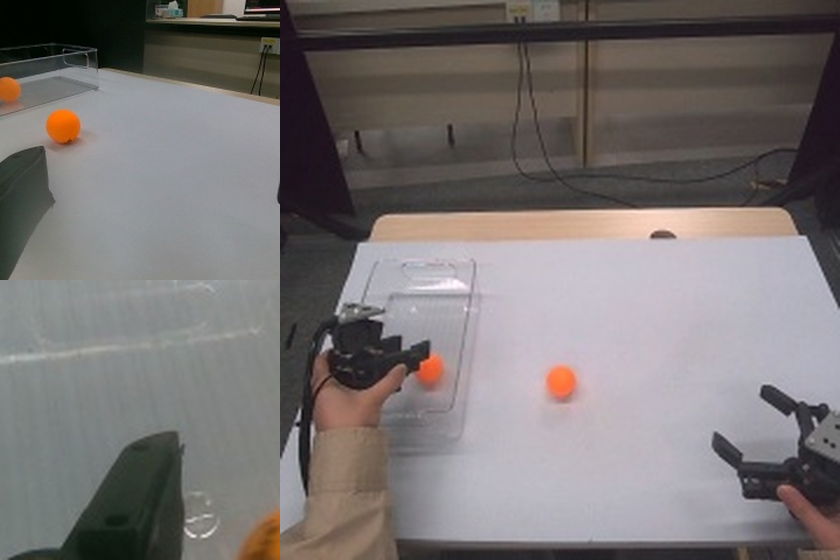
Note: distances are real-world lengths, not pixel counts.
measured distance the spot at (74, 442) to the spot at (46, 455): 0.010 m
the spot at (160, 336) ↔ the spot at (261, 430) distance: 0.053 m
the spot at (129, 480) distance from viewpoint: 0.087 m
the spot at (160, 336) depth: 0.208 m
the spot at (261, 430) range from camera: 0.186 m
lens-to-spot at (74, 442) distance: 0.185 m
